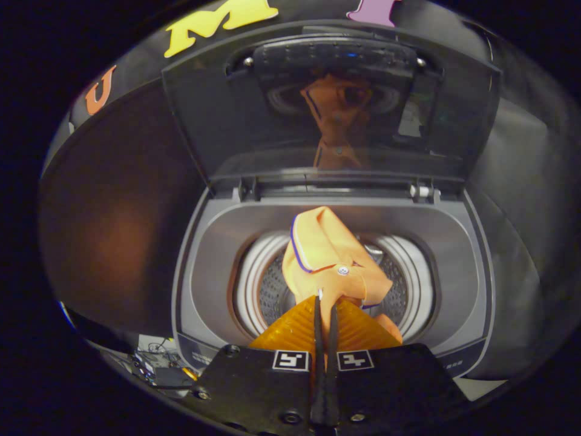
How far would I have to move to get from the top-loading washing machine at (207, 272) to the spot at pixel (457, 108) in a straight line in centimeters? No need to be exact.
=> 36 centimeters.
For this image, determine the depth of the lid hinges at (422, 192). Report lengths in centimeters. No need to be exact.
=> 19 centimeters.
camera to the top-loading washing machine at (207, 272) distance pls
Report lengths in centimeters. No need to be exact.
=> 22 centimeters.
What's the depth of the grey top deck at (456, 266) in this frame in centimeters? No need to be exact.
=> 17 centimeters.
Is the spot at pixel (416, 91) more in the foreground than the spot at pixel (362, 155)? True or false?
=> True.
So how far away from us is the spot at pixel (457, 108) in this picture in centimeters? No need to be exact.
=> 10 centimeters.
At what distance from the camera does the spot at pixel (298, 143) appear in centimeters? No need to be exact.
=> 20 centimeters.
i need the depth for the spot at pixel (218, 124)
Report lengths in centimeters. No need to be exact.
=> 19 centimeters.
